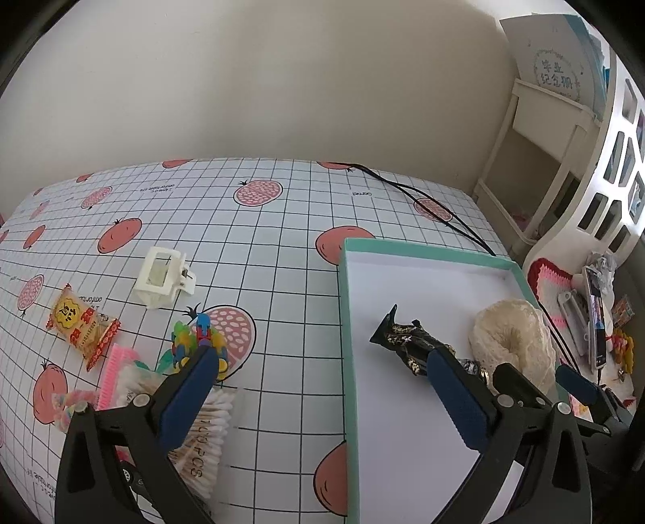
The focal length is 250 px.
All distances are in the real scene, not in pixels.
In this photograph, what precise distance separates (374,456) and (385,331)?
0.091m

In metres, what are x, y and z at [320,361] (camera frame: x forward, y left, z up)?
(0.179, 0.001, -0.063)

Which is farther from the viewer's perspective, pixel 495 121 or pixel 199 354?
pixel 495 121

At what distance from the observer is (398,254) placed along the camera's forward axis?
238 millimetres

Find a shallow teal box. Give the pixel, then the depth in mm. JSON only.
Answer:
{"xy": [423, 251], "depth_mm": 236}

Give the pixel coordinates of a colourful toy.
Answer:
(198, 339)

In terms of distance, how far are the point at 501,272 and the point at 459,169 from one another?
1.064 ft

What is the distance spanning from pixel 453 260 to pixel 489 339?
0.319 ft

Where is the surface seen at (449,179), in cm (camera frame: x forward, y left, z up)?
(47.8, -29.2, 22.2)

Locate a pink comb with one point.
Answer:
(115, 375)

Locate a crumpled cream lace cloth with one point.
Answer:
(512, 335)

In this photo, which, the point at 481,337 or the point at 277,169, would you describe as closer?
the point at 481,337

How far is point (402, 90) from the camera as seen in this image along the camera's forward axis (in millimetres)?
346

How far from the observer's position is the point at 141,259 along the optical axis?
0.218m

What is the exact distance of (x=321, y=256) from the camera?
0.817 feet

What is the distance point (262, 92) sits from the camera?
0.356 metres

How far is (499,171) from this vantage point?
421 millimetres

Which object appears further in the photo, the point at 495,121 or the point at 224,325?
the point at 495,121

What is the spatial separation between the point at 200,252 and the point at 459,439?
0.293 m

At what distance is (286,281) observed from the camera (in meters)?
0.223

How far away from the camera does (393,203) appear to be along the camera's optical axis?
1.098 ft

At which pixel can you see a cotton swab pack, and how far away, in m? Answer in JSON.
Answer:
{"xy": [210, 427], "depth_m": 0.116}

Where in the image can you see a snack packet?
(81, 323)
